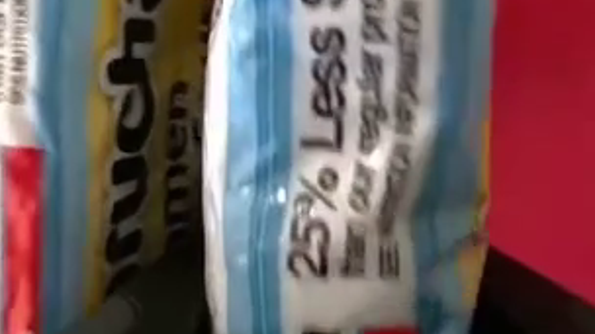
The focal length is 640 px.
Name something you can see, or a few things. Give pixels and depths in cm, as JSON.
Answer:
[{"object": "upright blue-and-yellow noodle packet", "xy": [351, 112], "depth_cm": 6.0}]

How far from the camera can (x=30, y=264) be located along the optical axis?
7.5cm

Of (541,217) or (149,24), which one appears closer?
(149,24)

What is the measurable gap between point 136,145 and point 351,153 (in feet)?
0.106

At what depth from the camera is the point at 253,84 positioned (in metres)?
0.061

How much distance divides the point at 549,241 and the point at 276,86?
0.124 meters

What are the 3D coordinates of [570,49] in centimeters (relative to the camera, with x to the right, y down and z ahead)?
(6.5, -2.8, 15.3)

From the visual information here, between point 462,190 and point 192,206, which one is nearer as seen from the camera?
point 462,190

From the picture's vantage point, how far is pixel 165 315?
0.069 metres

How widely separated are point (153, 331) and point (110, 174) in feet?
0.072

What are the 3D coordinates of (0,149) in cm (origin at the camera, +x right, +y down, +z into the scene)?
(-3.5, -0.2, 7.2)

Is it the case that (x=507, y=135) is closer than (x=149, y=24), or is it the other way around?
(x=149, y=24)

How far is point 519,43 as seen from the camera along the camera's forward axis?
155 mm

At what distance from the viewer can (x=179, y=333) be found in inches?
2.56

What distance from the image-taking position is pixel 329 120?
60mm

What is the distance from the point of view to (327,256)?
0.202 feet

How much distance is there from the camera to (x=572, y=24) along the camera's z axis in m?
0.151
